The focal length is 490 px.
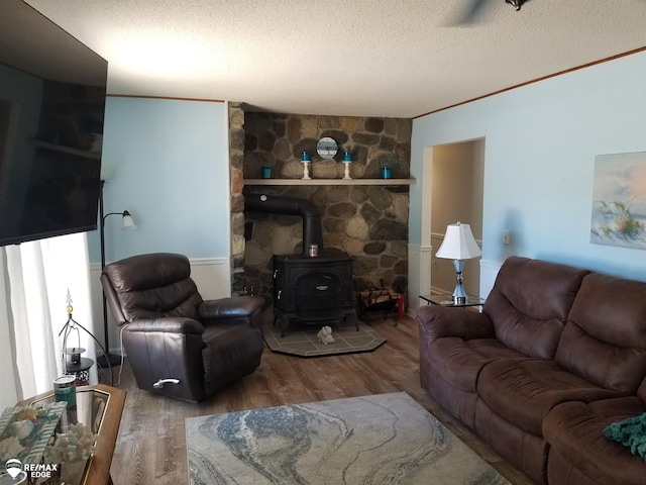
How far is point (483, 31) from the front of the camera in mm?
2533

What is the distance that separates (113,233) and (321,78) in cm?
225

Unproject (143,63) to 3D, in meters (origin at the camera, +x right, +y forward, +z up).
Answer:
(-1.15, 3.13, 1.15)

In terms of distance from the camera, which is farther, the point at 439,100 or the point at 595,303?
the point at 439,100

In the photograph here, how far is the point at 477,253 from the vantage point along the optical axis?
12.6ft

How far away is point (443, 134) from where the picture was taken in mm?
4934

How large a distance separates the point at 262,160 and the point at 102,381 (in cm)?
261

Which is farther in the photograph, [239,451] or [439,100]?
[439,100]

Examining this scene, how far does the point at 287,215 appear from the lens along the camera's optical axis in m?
5.24

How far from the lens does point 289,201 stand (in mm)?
5031

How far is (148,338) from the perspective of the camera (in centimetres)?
324

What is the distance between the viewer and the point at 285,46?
9.10 feet

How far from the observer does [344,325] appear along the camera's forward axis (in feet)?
17.1

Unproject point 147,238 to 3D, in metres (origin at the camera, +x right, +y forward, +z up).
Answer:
(-1.57, 4.38, 0.03)

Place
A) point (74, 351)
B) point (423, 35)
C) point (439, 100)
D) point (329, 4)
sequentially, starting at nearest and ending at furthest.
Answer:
point (329, 4) < point (423, 35) < point (74, 351) < point (439, 100)

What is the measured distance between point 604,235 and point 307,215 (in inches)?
109

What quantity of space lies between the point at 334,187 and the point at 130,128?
2194mm

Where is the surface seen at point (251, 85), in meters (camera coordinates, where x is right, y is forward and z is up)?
(-0.55, 3.79, 1.22)

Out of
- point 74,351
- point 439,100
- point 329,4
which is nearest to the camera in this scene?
point 329,4

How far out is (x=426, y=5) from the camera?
217cm

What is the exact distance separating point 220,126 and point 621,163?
3.19 m

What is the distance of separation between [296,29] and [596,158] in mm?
2126

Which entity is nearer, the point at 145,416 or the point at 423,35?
the point at 423,35
